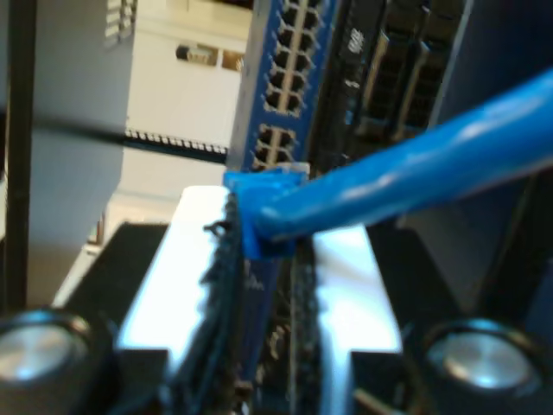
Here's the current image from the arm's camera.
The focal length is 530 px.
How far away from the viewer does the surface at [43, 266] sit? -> 457 mm
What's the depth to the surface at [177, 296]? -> 73 mm
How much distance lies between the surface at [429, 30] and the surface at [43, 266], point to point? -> 364 mm
